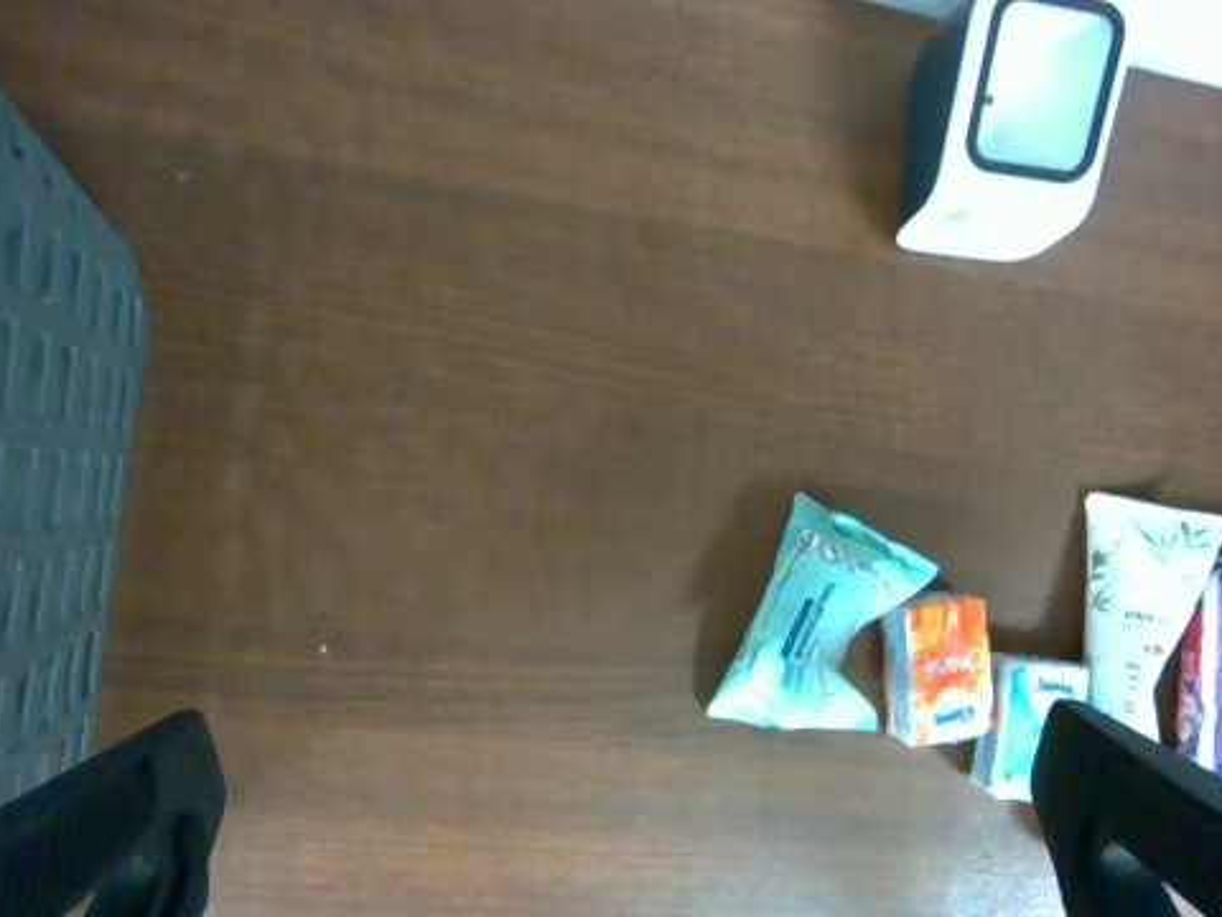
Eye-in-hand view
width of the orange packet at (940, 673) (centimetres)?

About 5.6 cm

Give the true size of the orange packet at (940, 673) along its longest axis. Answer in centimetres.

About 7.9 cm

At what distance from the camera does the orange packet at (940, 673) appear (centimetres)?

About 43.8 cm

